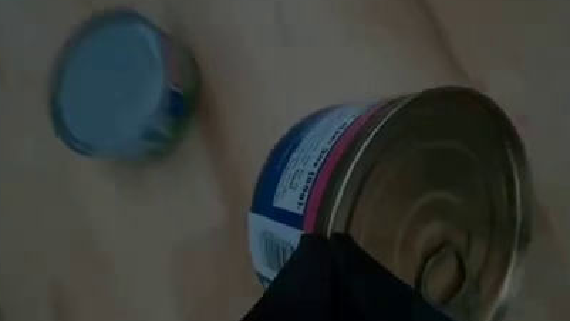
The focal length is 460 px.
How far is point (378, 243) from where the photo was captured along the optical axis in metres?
0.124

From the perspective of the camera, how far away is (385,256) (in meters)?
0.126

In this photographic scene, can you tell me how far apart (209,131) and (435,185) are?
158mm

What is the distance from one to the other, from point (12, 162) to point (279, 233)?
0.285 meters

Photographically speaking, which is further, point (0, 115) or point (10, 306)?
point (0, 115)

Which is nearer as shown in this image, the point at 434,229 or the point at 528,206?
the point at 434,229

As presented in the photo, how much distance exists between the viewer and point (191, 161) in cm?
26.5

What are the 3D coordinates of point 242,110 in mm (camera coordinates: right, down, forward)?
(-24, -28, 256)

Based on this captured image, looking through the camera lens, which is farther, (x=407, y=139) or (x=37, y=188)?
(x=37, y=188)

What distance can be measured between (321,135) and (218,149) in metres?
0.137

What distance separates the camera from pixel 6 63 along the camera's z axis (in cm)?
35.1

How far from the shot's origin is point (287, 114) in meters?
0.244

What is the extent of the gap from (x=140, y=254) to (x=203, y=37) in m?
0.135

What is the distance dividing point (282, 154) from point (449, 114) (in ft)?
0.164

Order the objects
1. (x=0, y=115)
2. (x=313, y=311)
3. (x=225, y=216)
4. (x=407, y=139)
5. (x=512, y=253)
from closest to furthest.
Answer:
1. (x=313, y=311)
2. (x=407, y=139)
3. (x=512, y=253)
4. (x=225, y=216)
5. (x=0, y=115)

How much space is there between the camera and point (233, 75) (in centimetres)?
26.2

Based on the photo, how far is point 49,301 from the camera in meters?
0.294

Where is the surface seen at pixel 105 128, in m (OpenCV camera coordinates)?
(-0.099, -0.018, 0.252)

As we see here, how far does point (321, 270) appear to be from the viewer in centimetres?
8.1

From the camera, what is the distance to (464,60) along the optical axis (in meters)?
0.212

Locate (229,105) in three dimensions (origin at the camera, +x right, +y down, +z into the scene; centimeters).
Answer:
(-3.1, -3.1, 26.0)

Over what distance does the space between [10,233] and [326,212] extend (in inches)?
11.48

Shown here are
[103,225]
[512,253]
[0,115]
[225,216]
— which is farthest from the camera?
[0,115]
